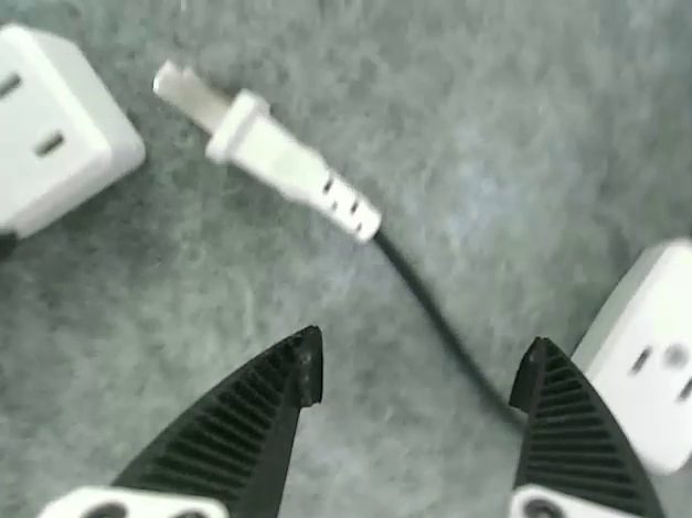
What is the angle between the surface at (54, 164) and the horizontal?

about 4°

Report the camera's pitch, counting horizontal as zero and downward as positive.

about 76°

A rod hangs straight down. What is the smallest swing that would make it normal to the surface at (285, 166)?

about 6°

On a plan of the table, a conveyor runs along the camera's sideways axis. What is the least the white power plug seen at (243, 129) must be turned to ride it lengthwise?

about 30°

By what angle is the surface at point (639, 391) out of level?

about 15°

